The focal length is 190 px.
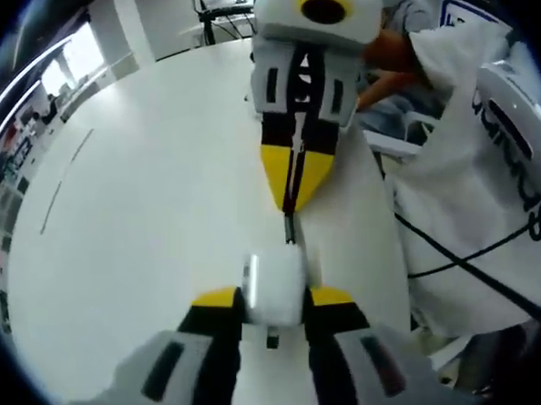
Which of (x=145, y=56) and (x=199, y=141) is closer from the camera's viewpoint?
(x=199, y=141)

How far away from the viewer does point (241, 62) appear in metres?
0.345

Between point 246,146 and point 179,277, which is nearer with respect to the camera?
point 179,277

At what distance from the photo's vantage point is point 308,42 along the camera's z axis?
3.79 inches

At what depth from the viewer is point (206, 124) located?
0.229 metres

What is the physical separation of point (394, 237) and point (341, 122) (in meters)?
0.103

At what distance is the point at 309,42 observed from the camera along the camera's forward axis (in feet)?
0.316

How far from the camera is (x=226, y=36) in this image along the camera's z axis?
1596 mm

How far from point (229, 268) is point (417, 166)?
386 mm

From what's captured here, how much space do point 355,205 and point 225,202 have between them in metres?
0.114

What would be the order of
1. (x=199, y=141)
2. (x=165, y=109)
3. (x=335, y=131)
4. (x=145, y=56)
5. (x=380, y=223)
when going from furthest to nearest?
1. (x=145, y=56)
2. (x=165, y=109)
3. (x=199, y=141)
4. (x=380, y=223)
5. (x=335, y=131)

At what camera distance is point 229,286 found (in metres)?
0.131

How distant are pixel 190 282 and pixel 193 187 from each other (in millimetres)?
91

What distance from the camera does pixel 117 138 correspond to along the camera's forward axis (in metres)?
0.252

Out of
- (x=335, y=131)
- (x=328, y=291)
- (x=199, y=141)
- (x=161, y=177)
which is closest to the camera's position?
(x=328, y=291)

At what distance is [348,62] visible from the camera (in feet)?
0.337

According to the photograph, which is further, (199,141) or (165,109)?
(165,109)

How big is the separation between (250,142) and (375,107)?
60.6cm

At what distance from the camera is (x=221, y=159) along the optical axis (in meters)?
0.193

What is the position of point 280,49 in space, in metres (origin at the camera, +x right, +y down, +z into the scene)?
(0.007, -0.107, 0.103)

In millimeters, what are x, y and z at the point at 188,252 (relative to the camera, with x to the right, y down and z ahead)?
(-68, 42, 146)

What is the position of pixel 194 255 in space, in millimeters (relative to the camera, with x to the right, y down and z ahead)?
(-62, 43, 145)

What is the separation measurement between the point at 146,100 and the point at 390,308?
518 millimetres
